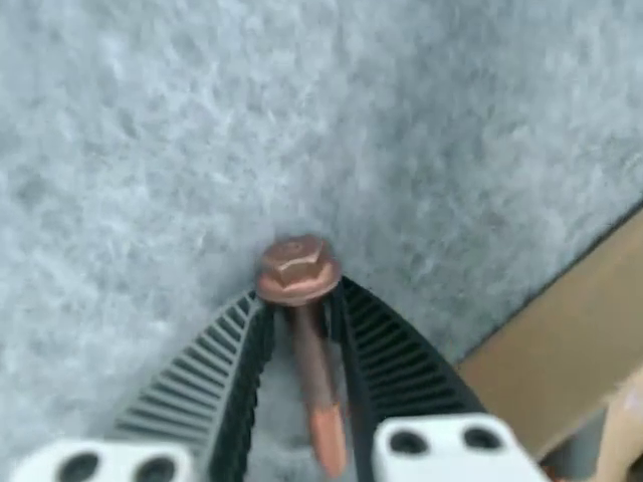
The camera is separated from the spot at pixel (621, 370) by 0.11 meters.
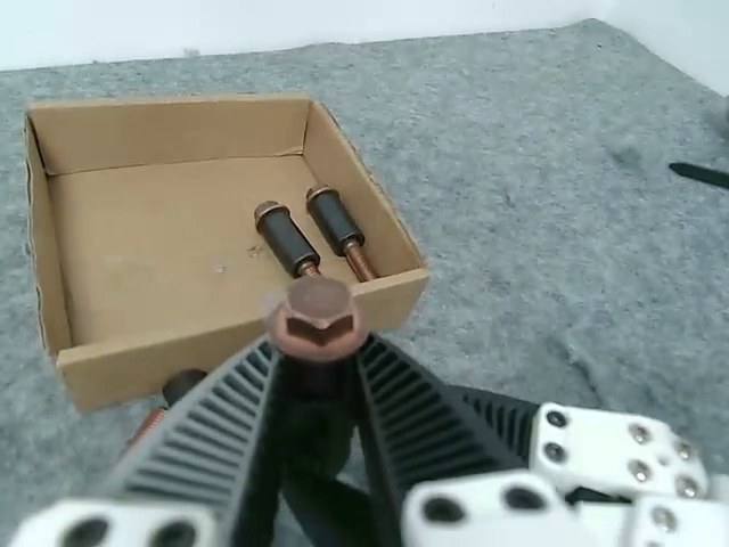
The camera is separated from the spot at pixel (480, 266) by 0.30 meters.
